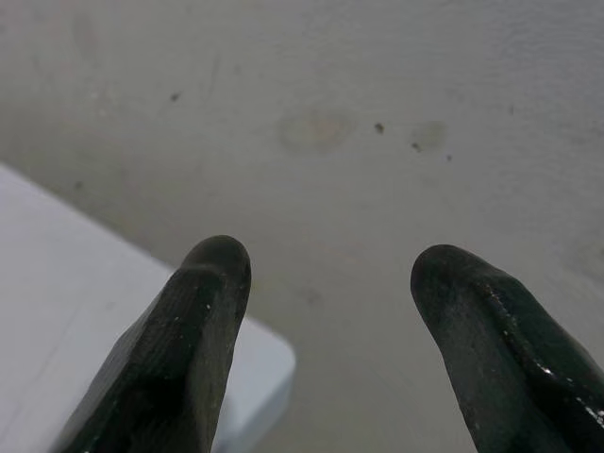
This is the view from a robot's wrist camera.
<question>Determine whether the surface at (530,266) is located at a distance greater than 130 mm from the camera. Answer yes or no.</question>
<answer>Yes.</answer>
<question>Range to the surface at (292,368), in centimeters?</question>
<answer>It's 25.0 cm away.</answer>
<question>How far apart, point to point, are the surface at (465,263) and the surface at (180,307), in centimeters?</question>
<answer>approx 6.1 cm</answer>
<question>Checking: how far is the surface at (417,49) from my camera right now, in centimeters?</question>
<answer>29.6 cm, roughly.</answer>
